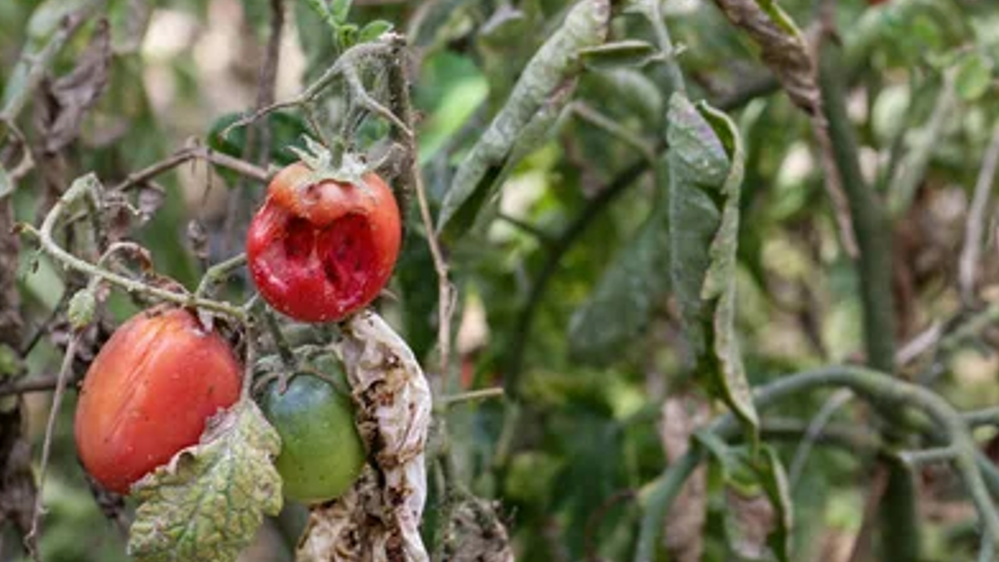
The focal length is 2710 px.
### How far would I have to move to get from the green unripe tomato seen at 315,438 to the green leaf seen at 709,243 in a straight line?
Options: 156 millimeters | 239 millimeters
156 millimeters

### Judging from the image, how far is the surface at 292,238 from the red tomato seen at 152,394?
Options: 101 millimeters | 63 millimeters | 162 millimeters
63 millimeters

### What depth does the camera see the green leaf seen at 709,243 at?
Options: 1541 millimeters | 2703 millimeters | 878 millimeters | 4743 millimeters
878 millimeters

### What's the range from the camera to the green unripe tomato seen at 315,438?
Options: 1207 millimeters | 789 millimeters | 1847 millimeters | 516 millimeters
789 millimeters

